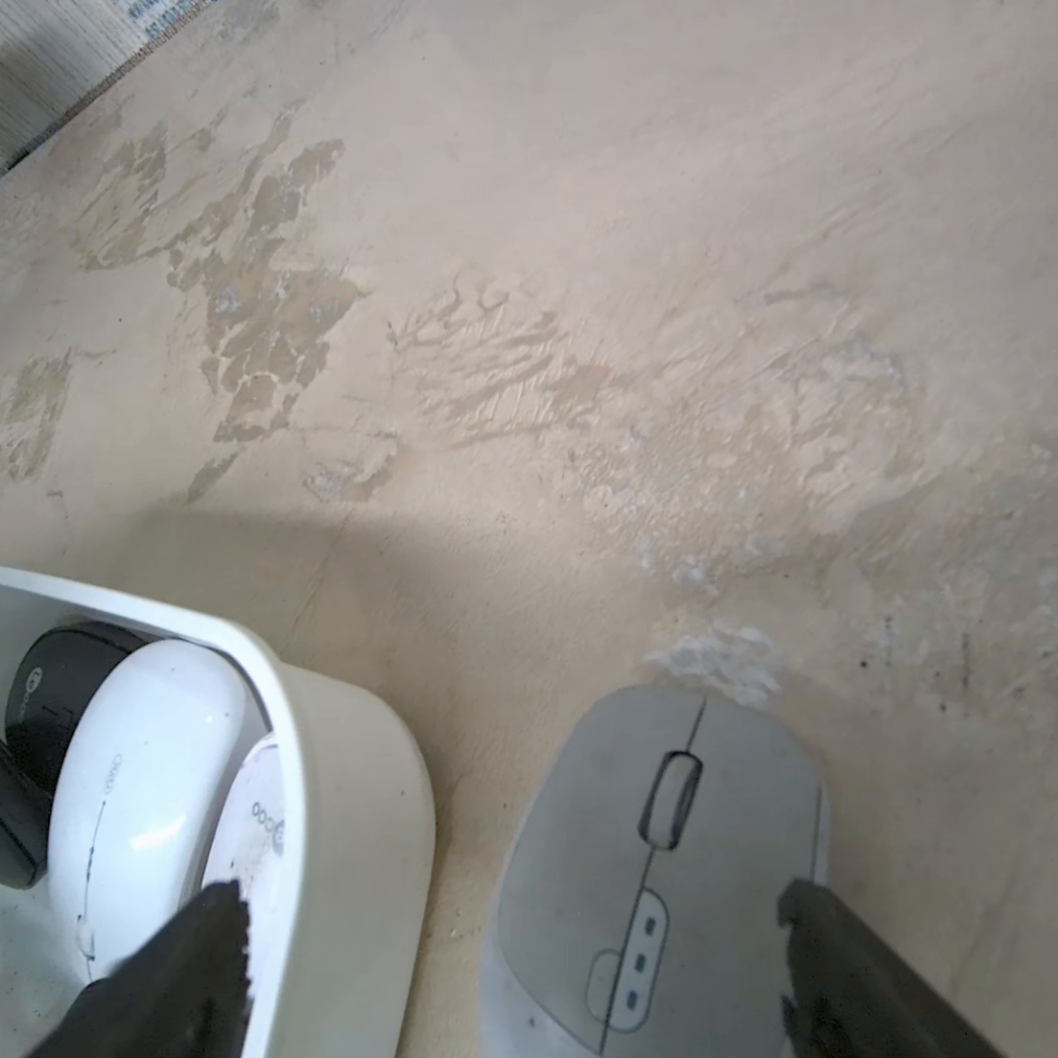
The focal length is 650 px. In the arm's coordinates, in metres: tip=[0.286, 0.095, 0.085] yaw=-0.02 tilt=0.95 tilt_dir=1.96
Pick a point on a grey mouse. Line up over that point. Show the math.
Grey mouse: pixel (635, 982)
Where the gripper would land: (606, 908)
Offset right in the picture: about 0.005 m
Offset up in the picture: about -0.011 m
Picture right, in the arm's axes = (cos(yaw), sin(yaw)) = (cos(-0.02), sin(-0.02)) = (1.000, -0.020)
Picture up, in the arm's axes = (-sin(yaw), cos(yaw)) = (0.020, 1.000)
Move = offset right * picture right + offset up * picture up = 0.005 * (1.000, -0.020) + (-0.011) * (0.020, 1.000) = (0.005, -0.011) m
New position = tip + move = (0.286, 0.095) + (0.005, -0.011) = (0.291, 0.084) m
Distance to move = sqrt(0.005^2 + (-0.011)^2) = 0.012 m
Lined up before moving (within 0.02 m)? 0.012 < 0.02, so yes
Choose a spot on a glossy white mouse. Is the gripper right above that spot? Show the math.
Glossy white mouse: pixel (169, 730)
Where the gripper would land: (606, 908)
Offset right in the picture: about -0.145 m
Offset up in the picture: about 0.040 m
Picture right, in the arm's axes = (cos(yaw), sin(yaw)) = (cos(-0.02), sin(-0.02)) = (1.000, -0.020)
Picture up, in the arm's axes = (-sin(yaw), cos(yaw)) = (0.020, 1.000)
Move = offset right * picture right + offset up * picture up = -0.145 * (1.000, -0.020) + 0.040 * (0.020, 1.000) = (-0.144, 0.043) m
New position = tip + move = (0.286, 0.095) + (-0.144, 0.043) = (0.142, 0.138) m
Distance to move = sqrt((-0.144)^2 + 0.043^2) = 0.150 m
Lined up (within 0.02 m)? 0.150 >= 0.02, so no
